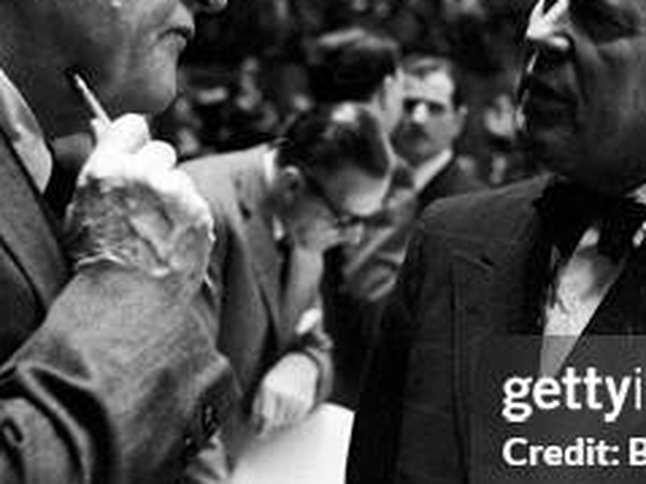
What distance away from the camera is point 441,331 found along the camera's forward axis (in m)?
1.47

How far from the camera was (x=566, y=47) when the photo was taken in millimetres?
1389

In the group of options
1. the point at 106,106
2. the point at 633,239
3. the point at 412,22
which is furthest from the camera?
the point at 412,22

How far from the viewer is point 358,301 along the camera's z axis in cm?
235

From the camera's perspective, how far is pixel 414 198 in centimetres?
213

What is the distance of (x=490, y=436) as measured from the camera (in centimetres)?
146

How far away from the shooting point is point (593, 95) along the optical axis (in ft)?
4.54

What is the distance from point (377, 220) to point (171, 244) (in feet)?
4.24

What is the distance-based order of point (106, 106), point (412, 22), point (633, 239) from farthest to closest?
point (412, 22)
point (633, 239)
point (106, 106)

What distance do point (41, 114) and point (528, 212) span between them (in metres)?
0.53

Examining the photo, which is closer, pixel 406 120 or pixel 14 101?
pixel 14 101

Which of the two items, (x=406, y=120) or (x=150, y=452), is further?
(x=406, y=120)

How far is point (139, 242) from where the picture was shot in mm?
999

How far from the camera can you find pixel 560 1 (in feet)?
4.61

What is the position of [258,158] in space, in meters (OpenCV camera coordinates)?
(-0.10, -0.13, 2.49)

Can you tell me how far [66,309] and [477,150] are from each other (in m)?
0.99

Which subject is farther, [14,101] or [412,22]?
[412,22]

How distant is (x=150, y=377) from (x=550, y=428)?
2.05 feet

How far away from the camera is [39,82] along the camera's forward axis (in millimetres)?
1087

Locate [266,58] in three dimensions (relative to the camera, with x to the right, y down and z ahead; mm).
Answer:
(-82, -266, 2298)

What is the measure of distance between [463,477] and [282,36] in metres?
1.02

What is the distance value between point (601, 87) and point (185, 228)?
515 mm

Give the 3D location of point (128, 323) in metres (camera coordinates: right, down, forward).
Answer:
(-0.12, 0.05, 0.96)
